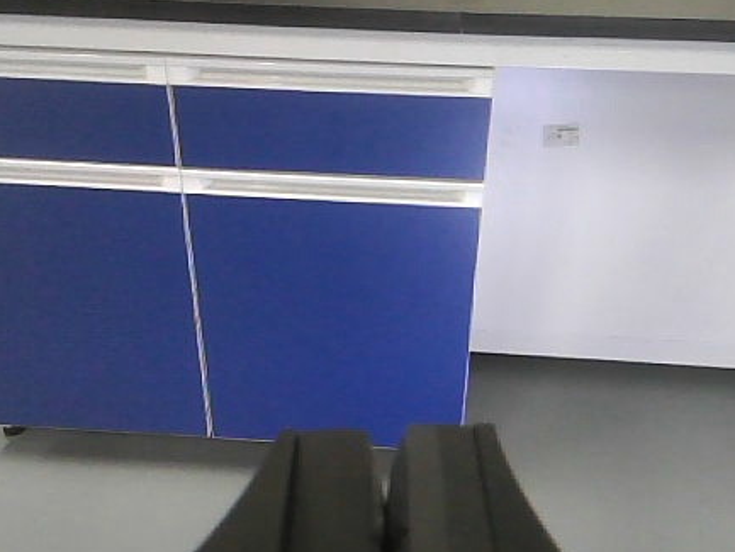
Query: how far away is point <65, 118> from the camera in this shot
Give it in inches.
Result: approx. 40.8 in
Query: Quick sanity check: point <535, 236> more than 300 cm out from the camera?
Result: no
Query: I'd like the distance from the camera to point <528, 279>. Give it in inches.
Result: approx. 58.6 in
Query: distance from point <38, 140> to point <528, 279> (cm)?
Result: approx. 84.0 cm
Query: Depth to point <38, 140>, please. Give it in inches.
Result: approx. 41.6 in
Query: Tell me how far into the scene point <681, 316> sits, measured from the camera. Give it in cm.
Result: approx. 148.8 cm
